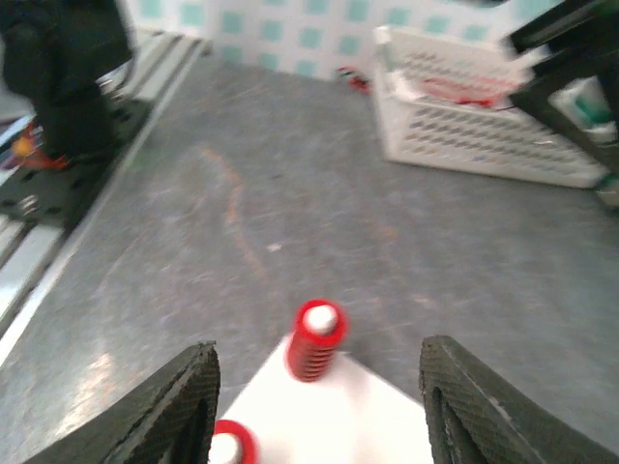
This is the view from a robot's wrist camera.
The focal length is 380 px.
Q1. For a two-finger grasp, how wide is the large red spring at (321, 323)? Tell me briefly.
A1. Approximately 0.025 m.

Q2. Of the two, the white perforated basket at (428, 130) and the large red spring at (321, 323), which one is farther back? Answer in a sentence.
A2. It's the white perforated basket.

